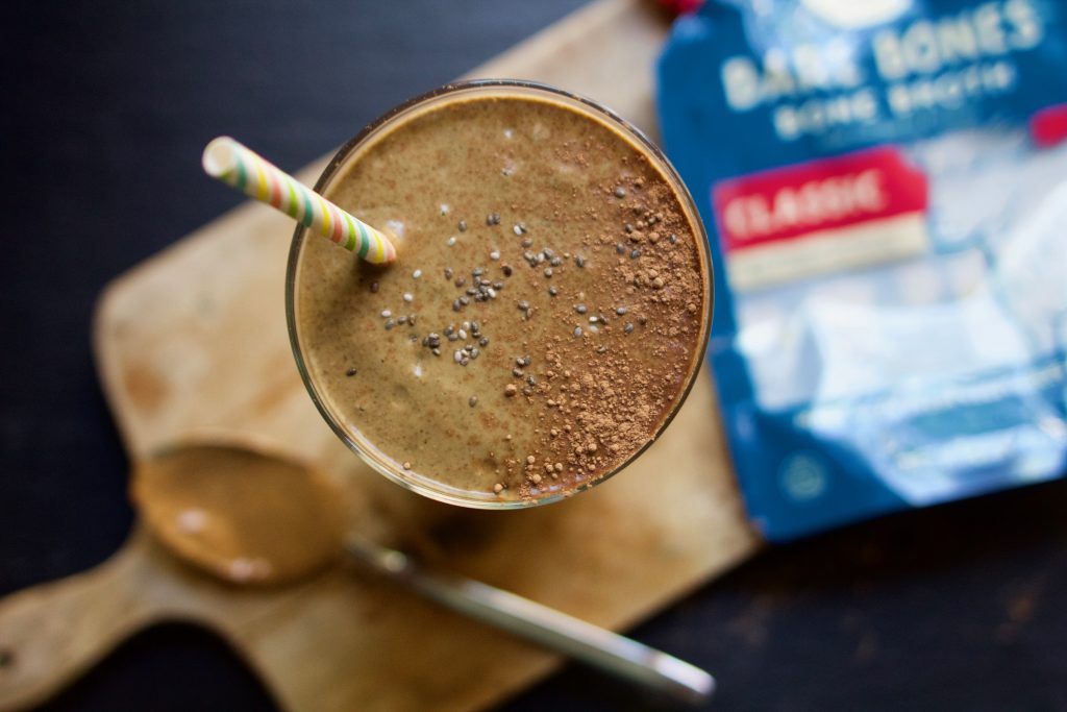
[request] Depth of the spoon handle located at <542, 623> from the viewer in millimeters? Number only.
[reply] 293
[request] Given the rainbow striped straw located at <293, 197> and the glass rim, return the one closer to the camera.
[reply] rainbow striped straw
[request] Could you tell me the width of the glass rim in millimeters? Number only.
[reply] 86
[request] Determine the physical width of the rainbow striped straw located at <293, 197>. Answer in millimeters. Number only.
[reply] 6
[request] is the glass of smoothie over 200mm wide
Answer yes or no.
[reply] No
[request] What depth would a depth sensor at the camera report for the glass of smoothie in millimeters? Number only.
[reply] 247
